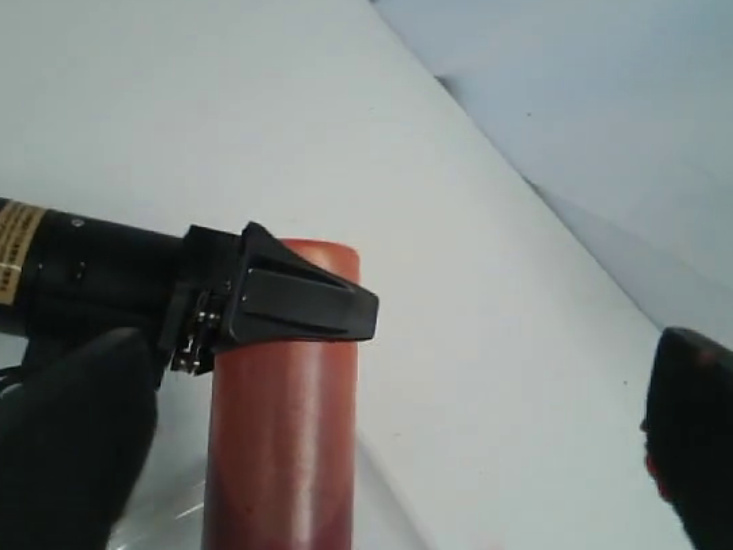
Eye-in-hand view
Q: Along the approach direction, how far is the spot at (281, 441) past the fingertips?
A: 6 inches.
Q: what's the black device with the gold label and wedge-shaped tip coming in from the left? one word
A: gripper
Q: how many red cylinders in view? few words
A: just one
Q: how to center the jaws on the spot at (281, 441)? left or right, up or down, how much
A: 2 inches to the left / 5 inches down.
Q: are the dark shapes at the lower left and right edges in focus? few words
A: no, they're blurry
